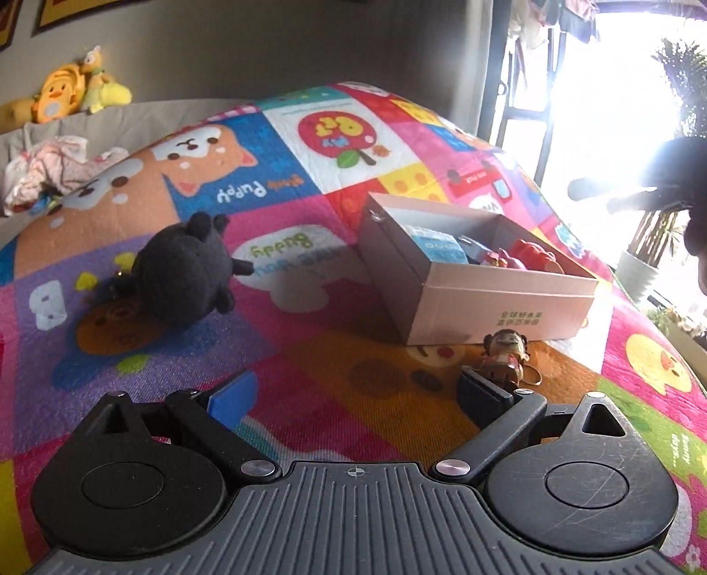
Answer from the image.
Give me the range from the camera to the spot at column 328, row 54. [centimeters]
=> 105.3 cm
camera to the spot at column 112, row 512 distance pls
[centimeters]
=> 3.7 cm
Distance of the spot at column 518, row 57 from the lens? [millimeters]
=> 1889 mm
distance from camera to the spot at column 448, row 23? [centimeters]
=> 66.7 cm
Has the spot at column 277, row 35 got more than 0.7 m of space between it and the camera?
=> Yes
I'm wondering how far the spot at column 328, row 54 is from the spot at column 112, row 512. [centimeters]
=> 140.5 cm
